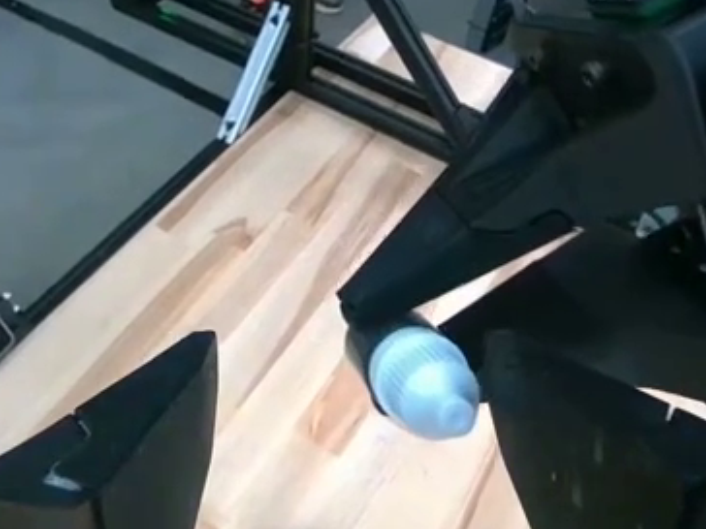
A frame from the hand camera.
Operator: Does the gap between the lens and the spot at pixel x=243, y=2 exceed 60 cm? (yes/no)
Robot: Yes.
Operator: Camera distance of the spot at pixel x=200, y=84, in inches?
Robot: That's 78.4 in.
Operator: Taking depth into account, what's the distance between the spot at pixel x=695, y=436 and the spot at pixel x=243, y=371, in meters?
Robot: Just about 0.468 m.
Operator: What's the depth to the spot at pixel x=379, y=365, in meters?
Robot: About 0.118 m.
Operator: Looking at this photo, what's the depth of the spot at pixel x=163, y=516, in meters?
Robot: Estimated at 0.073 m.
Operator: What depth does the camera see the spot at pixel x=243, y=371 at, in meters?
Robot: 0.520 m, roughly.
